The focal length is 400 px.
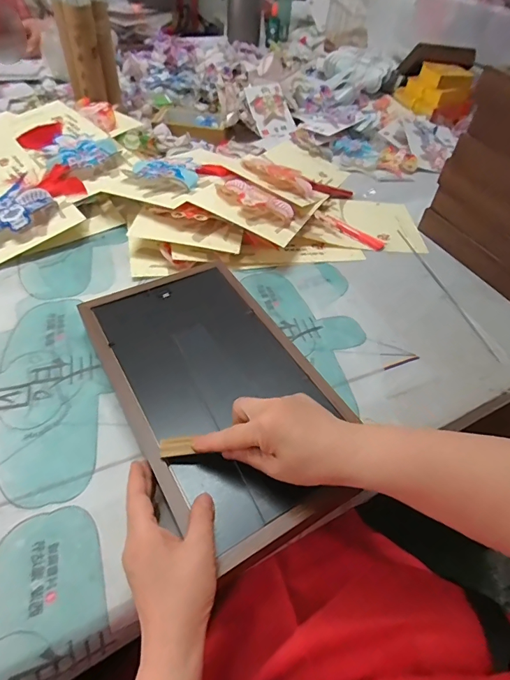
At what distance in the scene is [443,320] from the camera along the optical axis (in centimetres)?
58.3

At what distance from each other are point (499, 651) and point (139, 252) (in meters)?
0.648

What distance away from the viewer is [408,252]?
702 mm

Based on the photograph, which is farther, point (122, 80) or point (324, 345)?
point (122, 80)

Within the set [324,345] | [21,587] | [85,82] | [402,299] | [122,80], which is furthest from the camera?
[122,80]

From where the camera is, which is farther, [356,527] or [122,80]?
[122,80]

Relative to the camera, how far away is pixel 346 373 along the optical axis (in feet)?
1.647

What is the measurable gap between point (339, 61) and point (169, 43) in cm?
61.0

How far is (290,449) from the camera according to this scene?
0.316 metres

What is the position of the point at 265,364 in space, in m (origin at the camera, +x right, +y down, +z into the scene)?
(0.011, 0.027, 0.446)

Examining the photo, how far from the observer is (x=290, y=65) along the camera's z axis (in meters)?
1.392

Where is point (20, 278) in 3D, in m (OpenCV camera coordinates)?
(-0.346, -0.091, 0.585)

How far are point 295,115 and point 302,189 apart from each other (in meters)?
0.511

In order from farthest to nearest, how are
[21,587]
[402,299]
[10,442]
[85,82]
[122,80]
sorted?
[122,80], [85,82], [402,299], [10,442], [21,587]

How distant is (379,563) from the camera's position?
0.420m

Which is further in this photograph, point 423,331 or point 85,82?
point 85,82

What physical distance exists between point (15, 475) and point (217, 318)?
0.263 metres

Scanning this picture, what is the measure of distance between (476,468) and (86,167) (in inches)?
29.34

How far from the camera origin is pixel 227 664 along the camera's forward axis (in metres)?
0.374

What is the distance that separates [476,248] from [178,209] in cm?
49.3

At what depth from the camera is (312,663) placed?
37.9 centimetres

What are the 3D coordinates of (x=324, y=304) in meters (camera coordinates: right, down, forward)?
(0.104, -0.054, 0.595)

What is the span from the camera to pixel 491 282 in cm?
64.7
